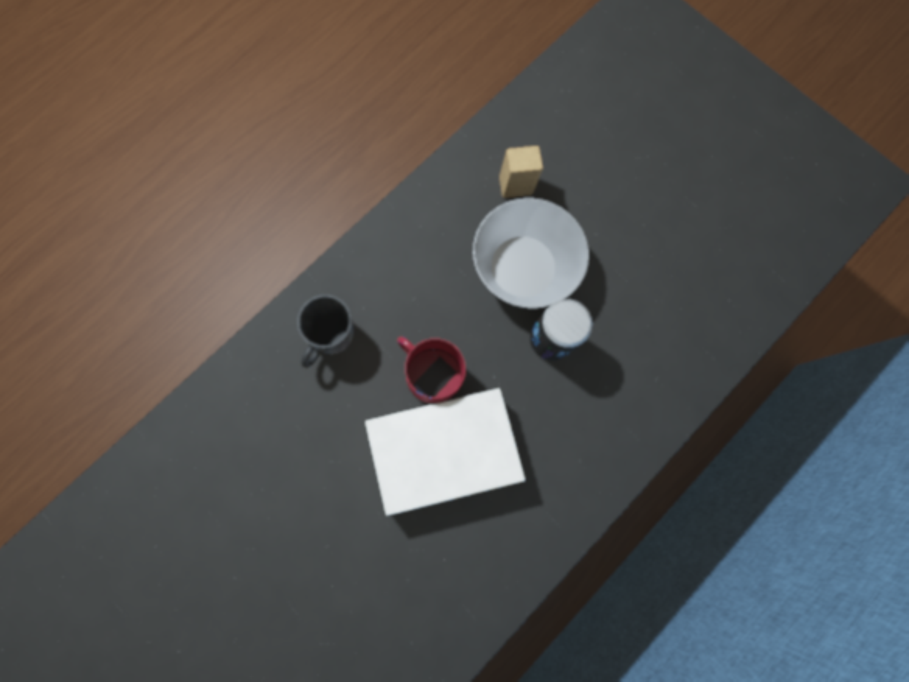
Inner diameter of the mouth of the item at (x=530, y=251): 0.166 m
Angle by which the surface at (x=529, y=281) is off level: 0 deg
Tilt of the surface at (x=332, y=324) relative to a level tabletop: 0 deg
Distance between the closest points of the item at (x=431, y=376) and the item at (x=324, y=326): 0.068 m
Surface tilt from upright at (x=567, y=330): 90 deg
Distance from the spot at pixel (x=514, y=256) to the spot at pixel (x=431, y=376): 0.233 m
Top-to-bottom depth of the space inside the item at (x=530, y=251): 0.071 m
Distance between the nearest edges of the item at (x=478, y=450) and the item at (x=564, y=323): 0.089 m
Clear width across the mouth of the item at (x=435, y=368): 0.082 m
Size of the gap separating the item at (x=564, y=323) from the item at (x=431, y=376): 0.114 m
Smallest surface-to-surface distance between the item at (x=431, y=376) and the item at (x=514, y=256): 0.099 m
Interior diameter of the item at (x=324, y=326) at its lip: 0.071 m
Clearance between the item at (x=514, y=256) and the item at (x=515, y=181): 0.035 m
